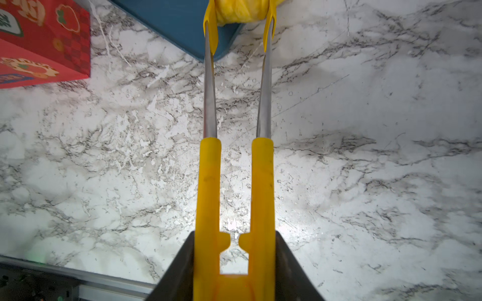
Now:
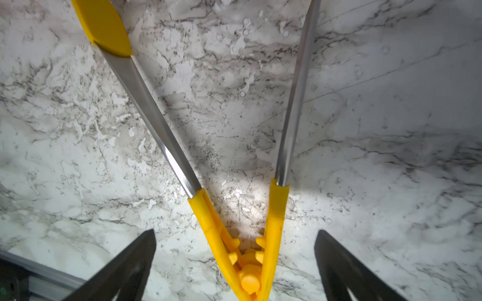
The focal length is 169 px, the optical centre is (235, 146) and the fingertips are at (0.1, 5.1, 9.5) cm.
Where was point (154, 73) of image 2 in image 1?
[165, 124]
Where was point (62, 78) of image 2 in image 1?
[108, 135]
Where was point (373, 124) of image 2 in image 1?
[294, 134]
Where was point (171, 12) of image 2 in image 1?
[172, 90]
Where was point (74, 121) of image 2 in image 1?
[116, 161]
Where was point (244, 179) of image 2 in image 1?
[225, 180]
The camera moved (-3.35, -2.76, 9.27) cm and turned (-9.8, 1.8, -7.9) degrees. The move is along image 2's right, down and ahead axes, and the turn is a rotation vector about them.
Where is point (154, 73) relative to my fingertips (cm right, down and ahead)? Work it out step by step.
Match in image 1: (165, 124)
Lens distortion: small, but non-square pixels can throw off triangulation
Depth by eye ~ 16.0 cm
Right of the camera ~ -7.6 cm
Down from the camera ~ -6.4 cm
Offset = (right, down, depth) - fingertips = (-7.6, -6.4, 16.0) - (0.1, 5.1, 9.5) = (-7.7, -11.5, 6.5) cm
Is that point where the fingertips would close? no
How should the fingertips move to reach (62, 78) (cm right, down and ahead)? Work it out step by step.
Match in image 1: (108, 135)
Lens distortion: small
Corrected for the turn = (108, 135) rotated by (9.8, -1.8, 7.9) degrees = (100, 86)
Shift in x = 100 - 62 = 38 px
Pixels from centre = 100 - 235 = -135 px
Depth = (focal length * move right - pixels from centre * move ahead) / shift = (169 * (-3.35) - (-135) * 9.27) / 38 = (-566.15 - (-1251.45)) / 38 = 685.3 / 38 = 18.0 cm
Right of the camera ~ -18.4 cm
Down from the camera ~ -6.7 cm
Offset = (right, down, depth) - fingertips = (-18.4, -6.7, 18.0) - (0.1, 5.1, 9.5) = (-18.5, -11.8, 8.5) cm
Is that point where the fingertips would close? no
